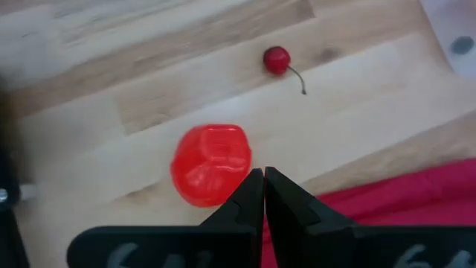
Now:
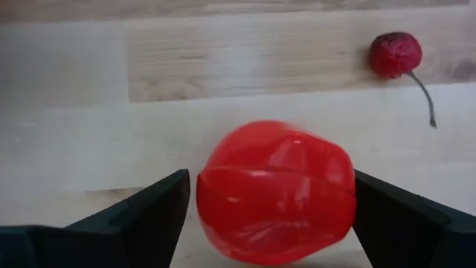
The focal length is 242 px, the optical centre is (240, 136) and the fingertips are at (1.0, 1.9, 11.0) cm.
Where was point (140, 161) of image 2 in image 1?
[143, 168]
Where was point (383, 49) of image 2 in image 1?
[267, 59]
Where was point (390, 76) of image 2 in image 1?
[279, 73]
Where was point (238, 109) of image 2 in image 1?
[194, 120]
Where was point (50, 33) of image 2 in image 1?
[66, 110]
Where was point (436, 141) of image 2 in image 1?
[313, 105]
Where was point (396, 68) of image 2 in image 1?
[278, 67]
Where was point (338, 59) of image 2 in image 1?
[246, 72]
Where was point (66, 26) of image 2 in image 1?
[74, 103]
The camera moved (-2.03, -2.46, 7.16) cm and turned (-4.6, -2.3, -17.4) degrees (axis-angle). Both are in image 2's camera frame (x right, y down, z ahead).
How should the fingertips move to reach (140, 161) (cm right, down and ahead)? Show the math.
In image 1: (143, 168)
Lens distortion: small
Corrected for the turn = (143, 168) rotated by (4.6, 2.3, 17.4) degrees = (152, 120)
Disparity in y = 120 − 161 = -41 px
Pixels from centre = 120 − 136 = -16 px
Depth = (focal length × move down − pixels from centre × move ahead) / disparity = (242 × (-2.46) − (-16) × 7.16) / (-41) = (-595.32 − (-114.56)) / (-41) = -480.76 / (-41) = 11.7 cm
Right of the camera = (x − centre x) × depth / focal length = (140 − 240) × 11.7 / 242 = -4.8 cm
Down from the camera = (y − centre y) × depth / focal length = (161 − 136) × 11.7 / 242 = 1.2 cm
From the fingertips = (right, down, depth) − fingertips = (-4.8, 1.2, 11.7) − (1.0, 1.9, 11.0) = (-5.8, -0.7, 0.7) cm
Between the fingers? no
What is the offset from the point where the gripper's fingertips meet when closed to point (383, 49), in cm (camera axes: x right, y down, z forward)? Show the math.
In image 1: (267, 59)
Lens distortion: small
Corrected for the turn = (267, 59) rotated by (4.6, 2.3, 17.4) degrees = (303, 50)
Disparity in x = 303 − 383 = -80 px
Pixels from centre = 303 − 240 = 63 px
Depth = (focal length × move right − pixels from centre × move ahead) / disparity = (242 × (-2.03) − 63 × 7.16) / (-80) = (-491.26 − 451.08) / (-80) = -942.34 / (-80) = 11.8 cm
Right of the camera = (x − centre x) × depth / focal length = (383 − 240) × 11.8 / 242 = 7.0 cm
Down from the camera = (y − centre y) × depth / focal length = (49 − 136) × 11.8 / 242 = -4.2 cm
From the fingertips = (right, down, depth) − fingertips = (7.0, -4.2, 11.8) − (1.0, 1.9, 11.0) = (6.0, -6.1, 0.8) cm
Between the fingers? no
